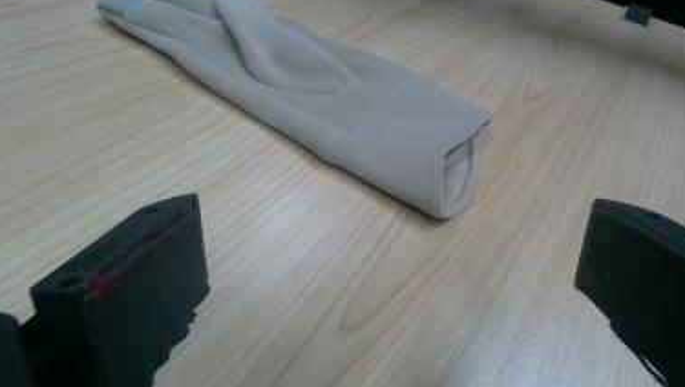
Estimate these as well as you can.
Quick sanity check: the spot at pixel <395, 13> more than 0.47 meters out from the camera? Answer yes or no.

No

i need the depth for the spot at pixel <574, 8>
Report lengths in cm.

It's 35.8 centimeters away.

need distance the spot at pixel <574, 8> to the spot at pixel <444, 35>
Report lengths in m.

Around 0.166 meters.

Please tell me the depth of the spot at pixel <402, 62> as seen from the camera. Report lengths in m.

Approximately 0.252 meters.

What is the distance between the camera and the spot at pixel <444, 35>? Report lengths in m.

Around 0.287 meters.

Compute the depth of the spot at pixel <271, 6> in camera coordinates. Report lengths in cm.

It's about 28.7 centimeters away.

